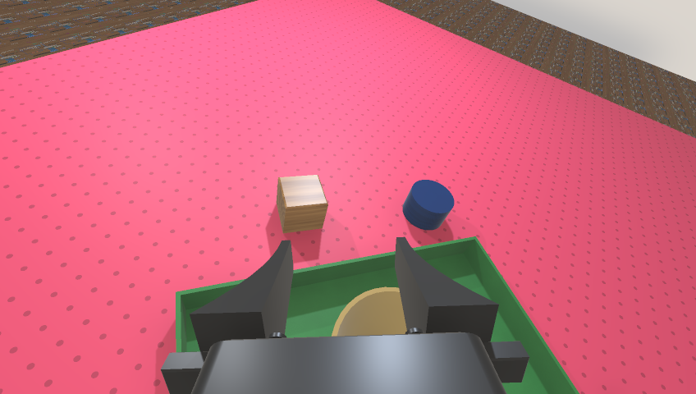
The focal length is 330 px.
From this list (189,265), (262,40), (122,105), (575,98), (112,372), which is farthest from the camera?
(575,98)

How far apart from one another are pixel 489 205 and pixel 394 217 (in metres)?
0.136

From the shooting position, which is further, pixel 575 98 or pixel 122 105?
pixel 575 98

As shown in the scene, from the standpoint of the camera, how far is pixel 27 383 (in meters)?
0.211

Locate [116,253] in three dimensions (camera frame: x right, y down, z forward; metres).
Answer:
(-0.194, 0.047, 0.279)

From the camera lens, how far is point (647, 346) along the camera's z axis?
0.327m

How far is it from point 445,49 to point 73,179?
705mm

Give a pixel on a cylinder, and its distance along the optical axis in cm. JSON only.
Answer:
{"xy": [428, 204], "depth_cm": 35.2}

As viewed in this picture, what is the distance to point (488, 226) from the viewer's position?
393 mm

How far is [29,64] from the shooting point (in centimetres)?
41.5

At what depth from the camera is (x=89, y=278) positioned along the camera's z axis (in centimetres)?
26.1

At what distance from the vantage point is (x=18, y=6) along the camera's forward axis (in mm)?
1698

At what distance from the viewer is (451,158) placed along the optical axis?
469mm

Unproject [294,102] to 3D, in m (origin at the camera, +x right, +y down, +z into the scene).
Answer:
(-0.078, -0.137, 0.480)

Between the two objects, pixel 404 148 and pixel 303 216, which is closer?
pixel 303 216

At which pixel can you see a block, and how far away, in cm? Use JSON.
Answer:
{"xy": [301, 203], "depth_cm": 30.5}

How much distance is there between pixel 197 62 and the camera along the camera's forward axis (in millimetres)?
495

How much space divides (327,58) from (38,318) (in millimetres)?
518

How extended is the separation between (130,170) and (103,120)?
0.091 metres
